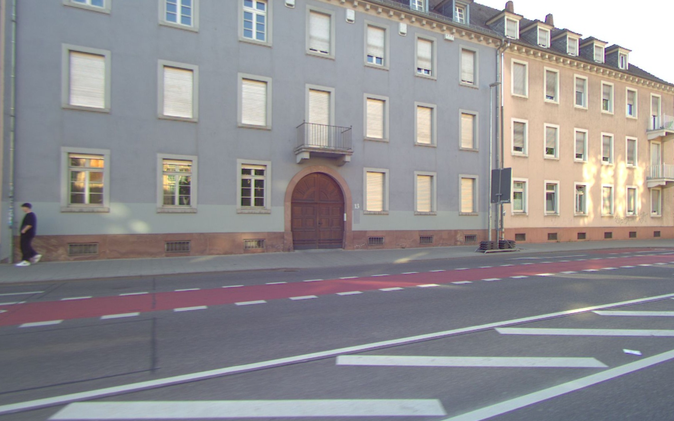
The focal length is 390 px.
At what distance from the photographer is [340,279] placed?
921 centimetres

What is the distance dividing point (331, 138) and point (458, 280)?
10658mm

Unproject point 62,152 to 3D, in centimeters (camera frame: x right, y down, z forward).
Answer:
(-932, -190, 1391)

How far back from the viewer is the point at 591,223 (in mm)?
25612

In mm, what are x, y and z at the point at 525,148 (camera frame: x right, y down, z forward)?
(11411, -3598, 23189)

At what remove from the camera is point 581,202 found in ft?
83.3

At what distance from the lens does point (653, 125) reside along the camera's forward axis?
94.8 feet

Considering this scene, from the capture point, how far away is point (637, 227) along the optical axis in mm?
27567

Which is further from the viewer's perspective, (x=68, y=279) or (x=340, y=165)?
(x=340, y=165)

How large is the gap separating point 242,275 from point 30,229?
768cm

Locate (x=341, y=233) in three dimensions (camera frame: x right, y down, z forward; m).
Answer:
(0.24, 1.01, 18.36)

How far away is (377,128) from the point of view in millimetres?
19118

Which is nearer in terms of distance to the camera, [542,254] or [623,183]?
[542,254]

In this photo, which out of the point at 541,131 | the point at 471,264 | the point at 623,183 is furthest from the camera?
the point at 623,183

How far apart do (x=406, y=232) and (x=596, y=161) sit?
16.0 m

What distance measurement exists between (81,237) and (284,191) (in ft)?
24.1

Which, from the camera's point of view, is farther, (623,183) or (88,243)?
(623,183)

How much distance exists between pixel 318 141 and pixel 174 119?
590 centimetres

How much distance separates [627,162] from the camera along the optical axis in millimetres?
27222

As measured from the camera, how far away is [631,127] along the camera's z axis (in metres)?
27.5

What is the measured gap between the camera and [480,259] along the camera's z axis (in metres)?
13.7

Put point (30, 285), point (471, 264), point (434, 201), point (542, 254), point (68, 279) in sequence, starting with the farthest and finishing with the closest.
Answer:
point (434, 201), point (542, 254), point (471, 264), point (68, 279), point (30, 285)

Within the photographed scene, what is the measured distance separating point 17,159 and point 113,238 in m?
3.70
